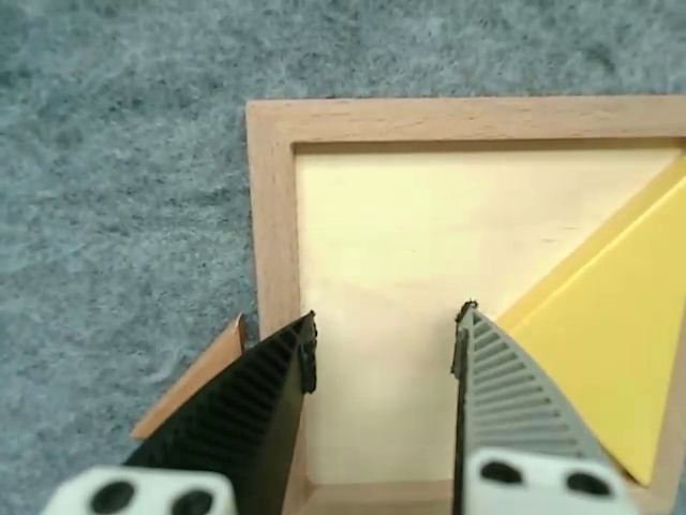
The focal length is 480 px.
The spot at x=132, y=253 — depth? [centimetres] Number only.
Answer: 13.0
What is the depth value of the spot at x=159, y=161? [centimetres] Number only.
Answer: 12.4
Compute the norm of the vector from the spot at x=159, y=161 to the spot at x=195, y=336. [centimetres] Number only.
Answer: 4.9
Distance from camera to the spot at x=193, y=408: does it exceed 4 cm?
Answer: yes
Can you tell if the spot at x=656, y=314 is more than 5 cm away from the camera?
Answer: yes
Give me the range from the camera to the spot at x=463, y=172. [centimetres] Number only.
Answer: 12.5
